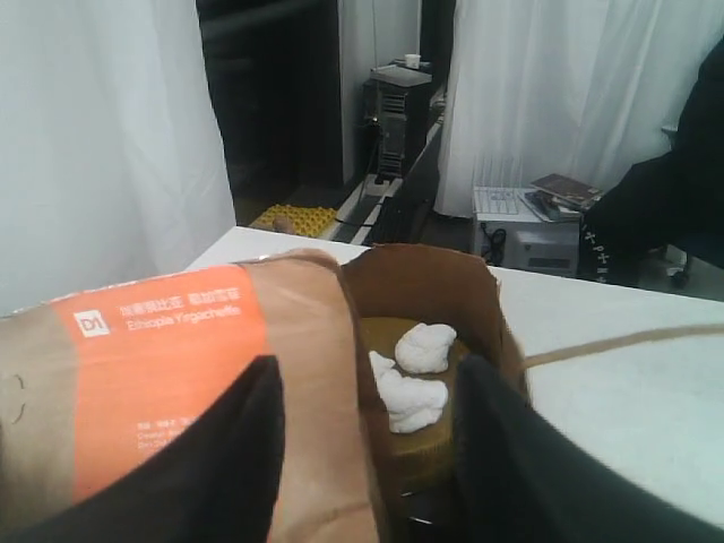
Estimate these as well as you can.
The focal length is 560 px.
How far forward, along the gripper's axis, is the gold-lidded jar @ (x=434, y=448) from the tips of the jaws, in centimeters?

approximately 7.0 cm

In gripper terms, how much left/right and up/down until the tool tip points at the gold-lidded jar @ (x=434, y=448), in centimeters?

right: 2.6 cm and down: 7.3 cm

